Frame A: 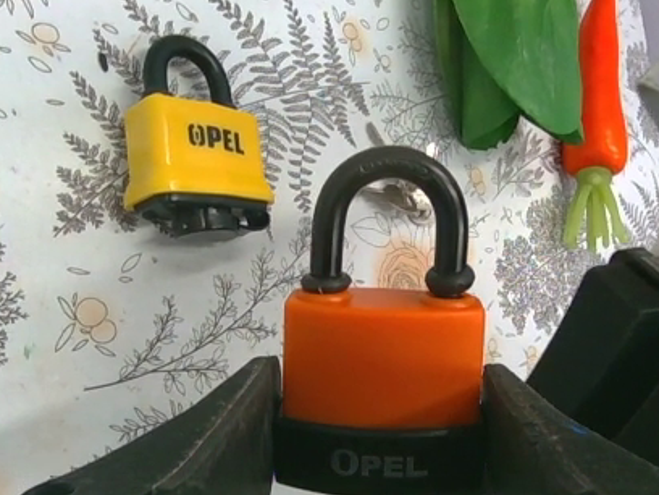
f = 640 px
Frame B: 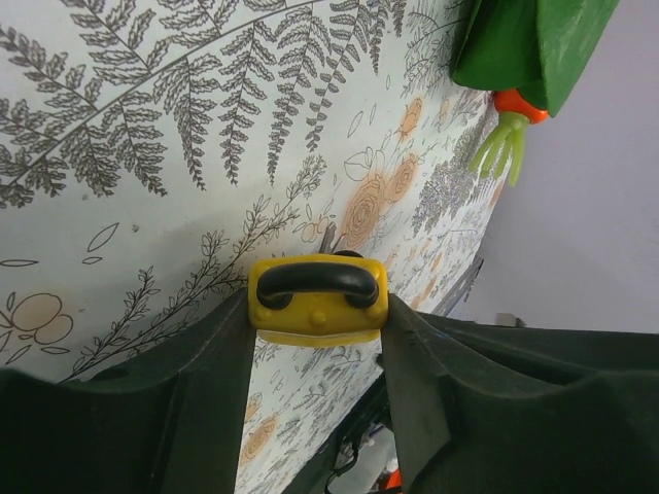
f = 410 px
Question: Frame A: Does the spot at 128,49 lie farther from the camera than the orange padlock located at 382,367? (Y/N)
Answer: Y

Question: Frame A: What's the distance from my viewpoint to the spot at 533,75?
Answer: Roughly 30.6 cm

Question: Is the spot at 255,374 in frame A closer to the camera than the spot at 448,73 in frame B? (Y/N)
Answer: Y

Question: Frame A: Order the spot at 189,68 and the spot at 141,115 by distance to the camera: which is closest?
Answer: The spot at 141,115

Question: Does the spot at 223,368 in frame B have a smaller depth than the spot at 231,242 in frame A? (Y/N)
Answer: Y

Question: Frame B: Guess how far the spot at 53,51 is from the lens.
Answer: Roughly 7.3 cm

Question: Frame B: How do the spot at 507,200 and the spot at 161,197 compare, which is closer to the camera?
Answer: The spot at 161,197

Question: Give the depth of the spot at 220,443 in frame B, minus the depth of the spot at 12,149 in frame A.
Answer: -11.2 cm

